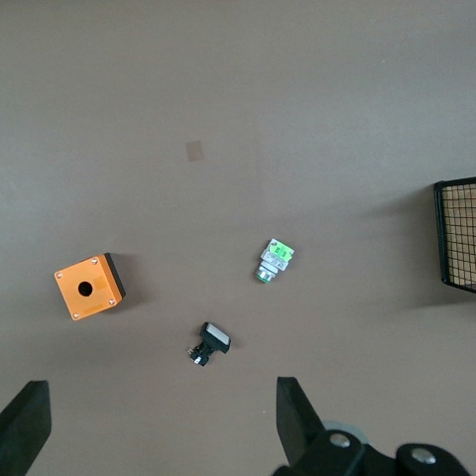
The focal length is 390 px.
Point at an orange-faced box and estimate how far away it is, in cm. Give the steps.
Pixel: (90, 285)
Edge pixels: (80, 261), (100, 310)
Span in the image = √((100 - 80)² + (310 - 261)²) = 53 px
Physical span ≈ 7.6 cm
Depth = focal length × physical span / span in the image = 390 × 7.6 / 53 = 55.9 cm
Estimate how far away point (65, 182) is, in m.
0.606
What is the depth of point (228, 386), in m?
0.621
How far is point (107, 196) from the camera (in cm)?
60.5
